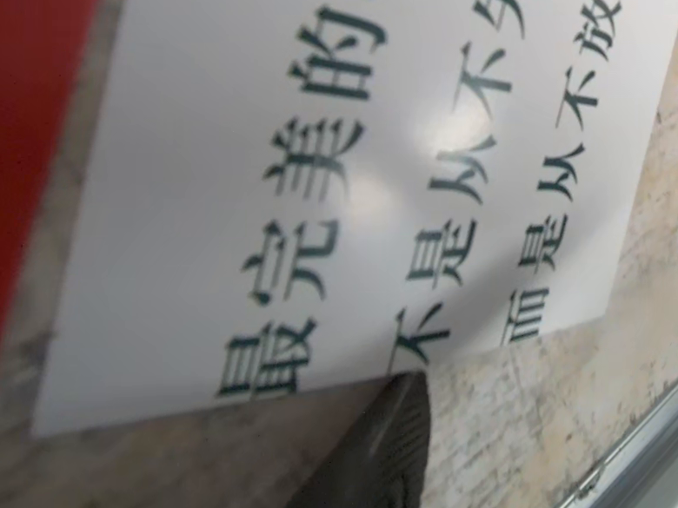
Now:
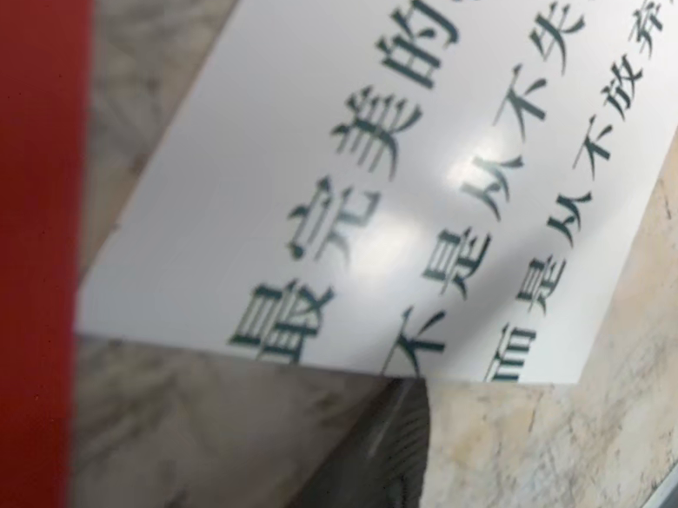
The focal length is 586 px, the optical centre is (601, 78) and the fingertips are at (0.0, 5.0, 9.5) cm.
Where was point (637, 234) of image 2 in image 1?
[642, 162]
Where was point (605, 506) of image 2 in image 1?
[577, 434]
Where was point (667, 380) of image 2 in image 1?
[650, 305]
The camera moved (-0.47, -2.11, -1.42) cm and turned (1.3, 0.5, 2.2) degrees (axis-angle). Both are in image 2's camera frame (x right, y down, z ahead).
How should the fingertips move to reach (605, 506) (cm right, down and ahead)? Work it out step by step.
Match in image 1: (577, 434)
Lens distortion: small, but non-square pixels can throw off triangulation
Depth ≈ 14.7 cm
Right of the camera ≈ 0.1 cm
Down from the camera ≈ 10.1 cm
Offset = (right, down, depth) - fingertips = (0.1, 10.1, 14.7) - (0.0, 5.0, 9.5) = (0.1, 5.1, 5.2) cm
Between the fingers? no
